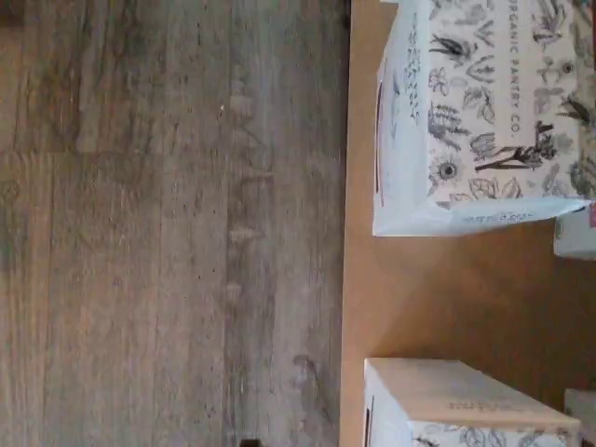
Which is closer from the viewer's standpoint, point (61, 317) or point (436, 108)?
point (436, 108)

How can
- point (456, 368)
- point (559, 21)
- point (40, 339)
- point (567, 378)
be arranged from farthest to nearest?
1. point (40, 339)
2. point (567, 378)
3. point (456, 368)
4. point (559, 21)

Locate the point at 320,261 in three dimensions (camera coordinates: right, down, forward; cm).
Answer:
(1.2, 2.3, 46.6)

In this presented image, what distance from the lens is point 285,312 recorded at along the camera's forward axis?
0.462 metres

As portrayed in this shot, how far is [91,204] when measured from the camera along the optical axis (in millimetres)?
464

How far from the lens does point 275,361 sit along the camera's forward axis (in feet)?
1.507

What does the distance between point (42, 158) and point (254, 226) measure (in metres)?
0.183

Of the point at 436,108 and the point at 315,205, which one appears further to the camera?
the point at 315,205

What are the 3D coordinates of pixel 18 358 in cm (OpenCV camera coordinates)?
(-23.2, 10.0, 45.5)

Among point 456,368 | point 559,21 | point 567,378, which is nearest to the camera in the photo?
point 559,21

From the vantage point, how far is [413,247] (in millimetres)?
393

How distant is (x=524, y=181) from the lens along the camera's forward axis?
0.684ft

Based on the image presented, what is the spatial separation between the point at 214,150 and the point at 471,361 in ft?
0.854

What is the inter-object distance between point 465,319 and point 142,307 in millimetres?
253

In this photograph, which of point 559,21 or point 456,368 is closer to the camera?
point 559,21

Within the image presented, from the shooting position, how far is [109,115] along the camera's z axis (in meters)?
0.469

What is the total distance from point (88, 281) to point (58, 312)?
34 mm

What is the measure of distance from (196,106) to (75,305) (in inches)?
7.52

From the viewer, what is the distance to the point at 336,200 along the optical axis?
47.0 cm

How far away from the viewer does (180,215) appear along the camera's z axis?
0.465 meters

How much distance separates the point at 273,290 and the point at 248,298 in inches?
0.86

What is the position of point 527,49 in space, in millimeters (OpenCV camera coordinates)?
(84, -70, 215)

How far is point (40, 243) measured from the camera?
18.14 inches
